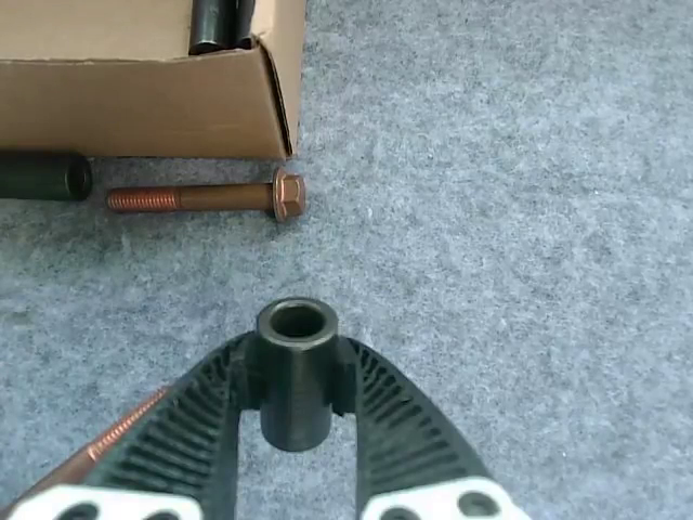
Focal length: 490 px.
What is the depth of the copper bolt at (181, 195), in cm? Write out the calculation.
True size ~ 7.3 cm
Endpoints: (108, 195), (304, 195)
Size in the image = 304 - 108 = 196 px
Distance from the camera = focal length * true size / size in the image = 490 * 7.3 / 196 = 18.2 cm
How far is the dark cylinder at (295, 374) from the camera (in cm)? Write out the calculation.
True size ~ 1.6 cm
Endpoints: (263, 374), (332, 374)
Size in the image = 332 - 263 = 69 px
Distance from the camera = focal length * true size / size in the image = 490 * 1.6 / 69 = 11.4 cm
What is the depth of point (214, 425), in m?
0.09
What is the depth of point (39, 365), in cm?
18.1
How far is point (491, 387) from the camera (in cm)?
16.8
